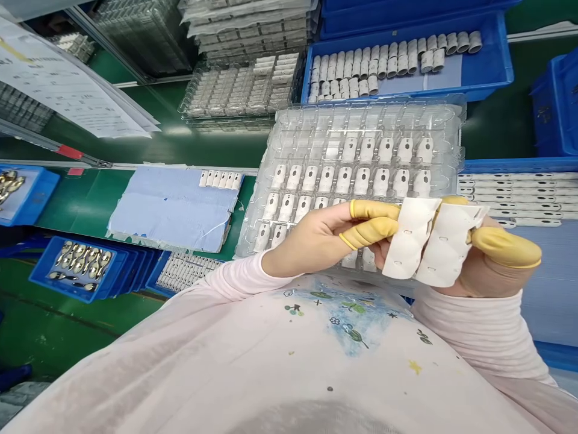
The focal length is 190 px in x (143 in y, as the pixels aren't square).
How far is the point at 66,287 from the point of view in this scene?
1.12 metres

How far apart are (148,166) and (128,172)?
0.660 feet

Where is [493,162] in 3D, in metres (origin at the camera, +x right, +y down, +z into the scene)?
(0.557, -0.198, 0.588)

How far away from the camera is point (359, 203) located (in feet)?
0.50

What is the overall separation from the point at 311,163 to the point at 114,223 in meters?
0.83

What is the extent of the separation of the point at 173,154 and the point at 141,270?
1287 millimetres

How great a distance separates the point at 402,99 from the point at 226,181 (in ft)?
1.73

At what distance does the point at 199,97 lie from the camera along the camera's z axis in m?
0.77

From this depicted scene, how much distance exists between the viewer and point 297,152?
42.9cm

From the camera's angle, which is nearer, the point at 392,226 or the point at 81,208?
the point at 392,226

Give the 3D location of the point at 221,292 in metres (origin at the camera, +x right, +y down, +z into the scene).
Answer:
(-0.101, 0.148, 0.272)

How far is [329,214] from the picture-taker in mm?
159

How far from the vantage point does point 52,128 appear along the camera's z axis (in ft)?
3.05

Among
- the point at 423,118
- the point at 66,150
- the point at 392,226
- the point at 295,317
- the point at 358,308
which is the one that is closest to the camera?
the point at 392,226

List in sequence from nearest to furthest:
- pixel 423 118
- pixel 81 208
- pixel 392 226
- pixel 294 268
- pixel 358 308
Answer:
1. pixel 392 226
2. pixel 294 268
3. pixel 358 308
4. pixel 423 118
5. pixel 81 208

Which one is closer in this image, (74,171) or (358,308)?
(358,308)

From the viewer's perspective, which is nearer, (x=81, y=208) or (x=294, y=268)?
(x=294, y=268)

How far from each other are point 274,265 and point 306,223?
0.07m

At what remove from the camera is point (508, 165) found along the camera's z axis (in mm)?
578

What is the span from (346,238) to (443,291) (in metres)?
0.13

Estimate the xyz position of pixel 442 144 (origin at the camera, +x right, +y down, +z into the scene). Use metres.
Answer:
(0.284, -0.179, 0.389)

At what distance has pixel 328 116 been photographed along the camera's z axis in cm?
44.6

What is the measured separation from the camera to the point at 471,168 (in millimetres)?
581
